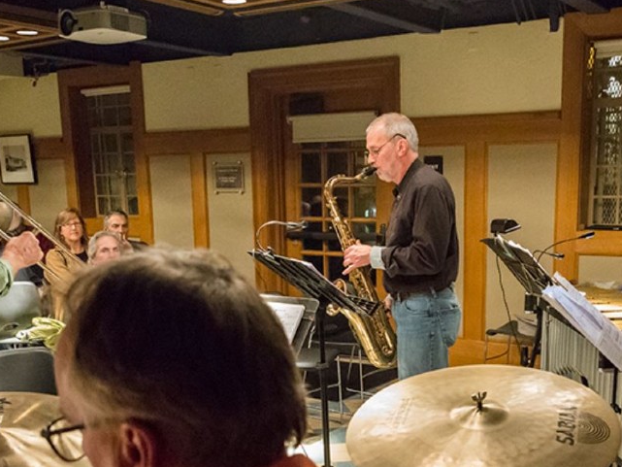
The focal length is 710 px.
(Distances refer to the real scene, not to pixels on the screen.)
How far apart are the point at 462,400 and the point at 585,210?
3730 mm

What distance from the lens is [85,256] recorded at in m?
5.41

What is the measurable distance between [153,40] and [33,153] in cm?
266

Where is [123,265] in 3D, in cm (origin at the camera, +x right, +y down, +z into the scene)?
(-20, 3, 78)

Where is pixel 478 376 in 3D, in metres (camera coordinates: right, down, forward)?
(0.41, 0.35, 1.72)

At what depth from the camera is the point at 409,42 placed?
535 centimetres

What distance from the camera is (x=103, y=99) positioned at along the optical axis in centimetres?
742

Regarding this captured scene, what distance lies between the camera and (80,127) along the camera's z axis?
7343 millimetres

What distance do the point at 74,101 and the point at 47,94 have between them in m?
0.35

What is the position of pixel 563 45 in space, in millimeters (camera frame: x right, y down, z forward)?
(1716, -1278, 4738)

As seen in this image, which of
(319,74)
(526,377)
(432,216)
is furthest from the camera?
(319,74)

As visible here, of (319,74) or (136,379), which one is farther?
(319,74)

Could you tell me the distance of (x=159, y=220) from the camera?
6.90 m

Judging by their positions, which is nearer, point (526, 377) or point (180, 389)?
point (180, 389)

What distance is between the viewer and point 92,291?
0.76 m

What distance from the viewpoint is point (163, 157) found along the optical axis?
676 cm

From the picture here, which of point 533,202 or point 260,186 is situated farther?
point 260,186

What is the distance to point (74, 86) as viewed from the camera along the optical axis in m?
7.17

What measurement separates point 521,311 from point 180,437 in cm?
473

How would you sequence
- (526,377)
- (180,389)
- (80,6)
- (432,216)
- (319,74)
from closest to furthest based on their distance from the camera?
(180,389), (526,377), (432,216), (80,6), (319,74)

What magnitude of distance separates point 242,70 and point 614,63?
302 centimetres

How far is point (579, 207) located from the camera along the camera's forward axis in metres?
4.85

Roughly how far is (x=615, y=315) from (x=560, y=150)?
255 centimetres
